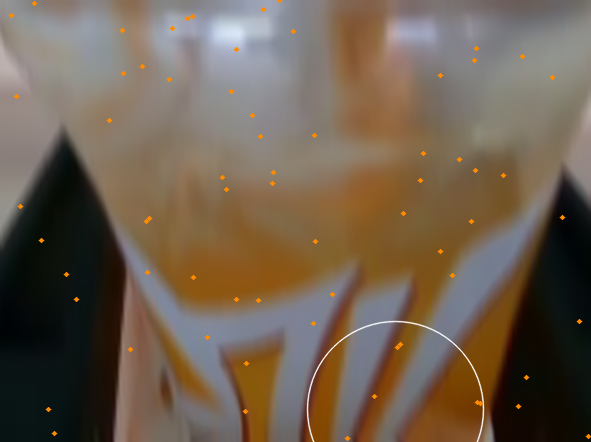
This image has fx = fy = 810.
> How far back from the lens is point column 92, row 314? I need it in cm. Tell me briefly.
Looks like 8.6 centimetres.
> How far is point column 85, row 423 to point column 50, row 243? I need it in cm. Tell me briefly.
2.6 centimetres or so.
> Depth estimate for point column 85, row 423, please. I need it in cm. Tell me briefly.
Looks like 7.7 centimetres.
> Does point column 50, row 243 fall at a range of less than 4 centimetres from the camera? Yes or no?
No.
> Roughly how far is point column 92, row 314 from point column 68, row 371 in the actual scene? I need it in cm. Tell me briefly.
0.8 centimetres
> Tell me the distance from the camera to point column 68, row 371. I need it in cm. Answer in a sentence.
Its depth is about 7.9 centimetres.
